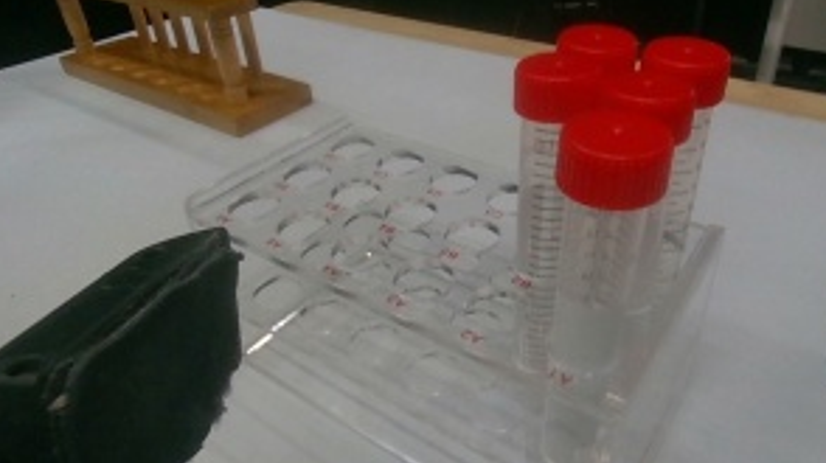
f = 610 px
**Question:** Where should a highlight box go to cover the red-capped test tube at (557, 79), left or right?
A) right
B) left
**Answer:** A)

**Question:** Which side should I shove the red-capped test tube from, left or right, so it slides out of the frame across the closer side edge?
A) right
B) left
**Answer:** B)

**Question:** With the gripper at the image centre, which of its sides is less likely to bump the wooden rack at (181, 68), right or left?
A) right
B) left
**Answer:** A)

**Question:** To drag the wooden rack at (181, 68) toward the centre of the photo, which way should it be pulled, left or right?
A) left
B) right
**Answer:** B)

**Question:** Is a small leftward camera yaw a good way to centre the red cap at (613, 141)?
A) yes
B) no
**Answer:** B)

